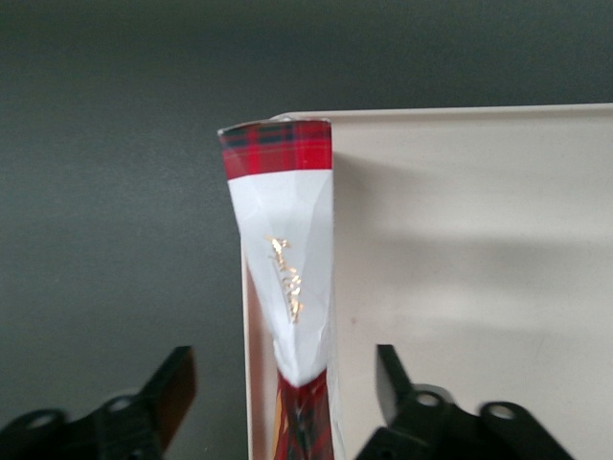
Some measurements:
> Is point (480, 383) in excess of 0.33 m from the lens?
No.
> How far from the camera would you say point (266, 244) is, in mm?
126 mm.
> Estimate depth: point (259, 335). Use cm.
25 cm.
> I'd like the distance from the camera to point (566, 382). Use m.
0.23 m.
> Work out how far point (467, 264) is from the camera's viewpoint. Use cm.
23 cm.
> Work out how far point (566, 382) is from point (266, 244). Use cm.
23 cm.
